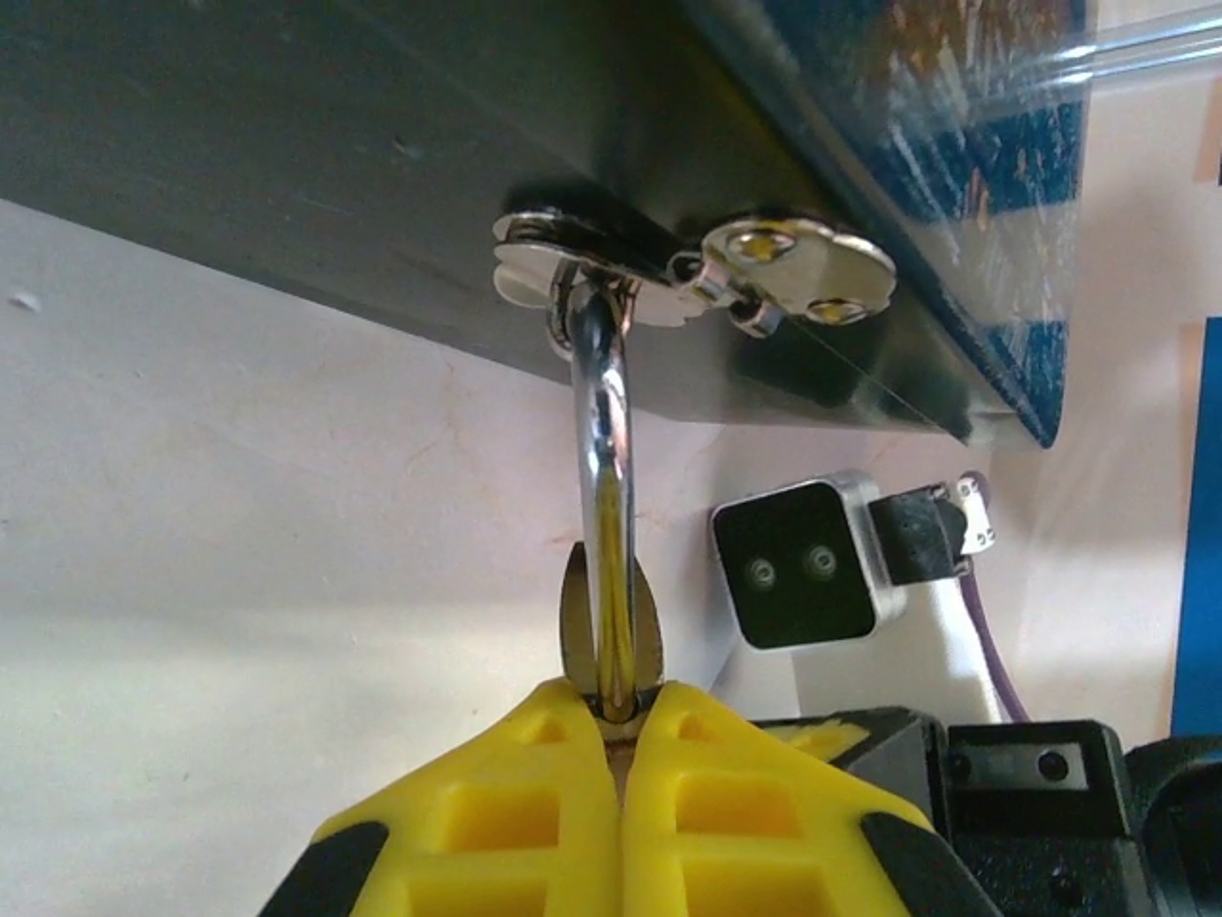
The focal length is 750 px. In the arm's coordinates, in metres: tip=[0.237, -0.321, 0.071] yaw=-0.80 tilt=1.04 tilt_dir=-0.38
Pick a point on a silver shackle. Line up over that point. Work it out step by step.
Silver shackle: at (606, 478)
Spot straight below the gripper: (360, 652)
Gap right in the picture ~ -0.012 m, ignoring height (the point only appears right of the landing spot because of the viewpoint)
Gap up in the picture ~ 0.034 m
Picture right, in the arm's axes = (cos(yaw), sin(yaw)) = (cos(-0.80), sin(-0.80)) = (0.697, -0.717)
Picture up, in the arm's axes = (-sin(yaw), cos(yaw)) = (0.717, 0.697)
Move = gap right * picture right + gap up * picture up = -0.012 * (0.697, -0.717) + 0.034 * (0.717, 0.697) = (0.016, 0.032) m
Goal = tip + move = (0.237, -0.321) + (0.016, 0.032) = (0.253, -0.289) m
Length of the move = sqrt(0.016**2 + 0.032**2) = 0.036 m
Already lined up (within 0.02 m)? 0.036 >= 0.02, so no
